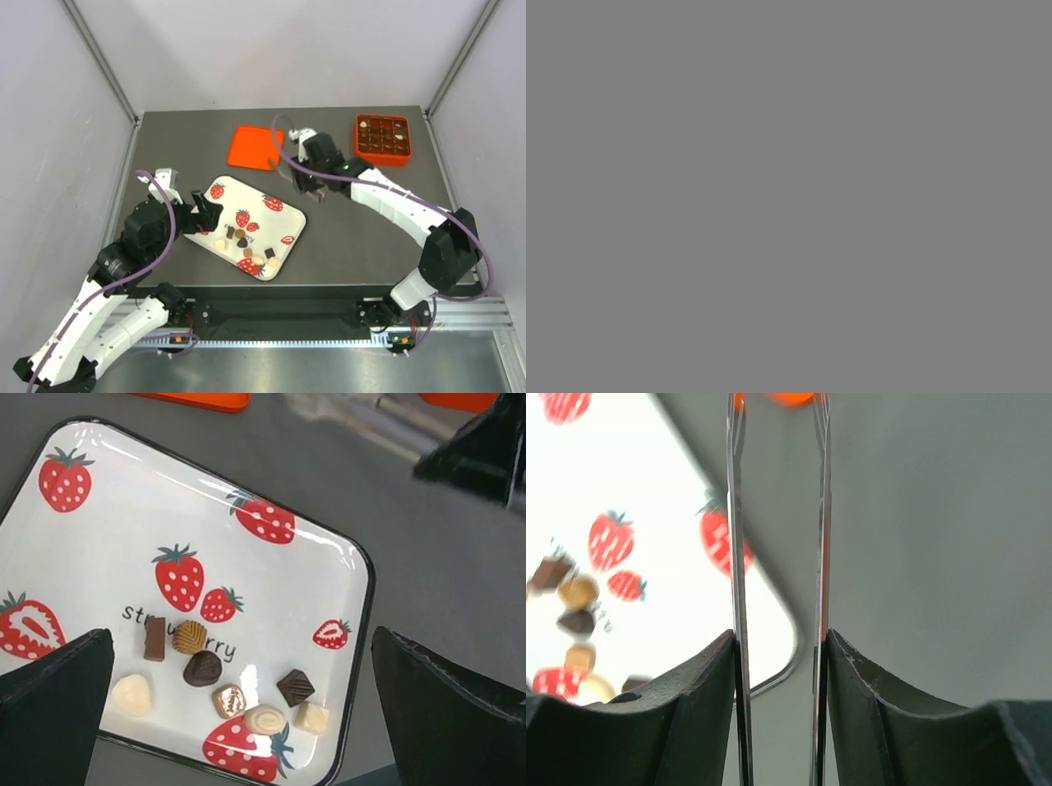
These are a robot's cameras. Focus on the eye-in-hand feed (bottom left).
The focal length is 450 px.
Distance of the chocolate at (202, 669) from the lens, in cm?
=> 38.8 cm
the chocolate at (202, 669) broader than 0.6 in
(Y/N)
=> Y
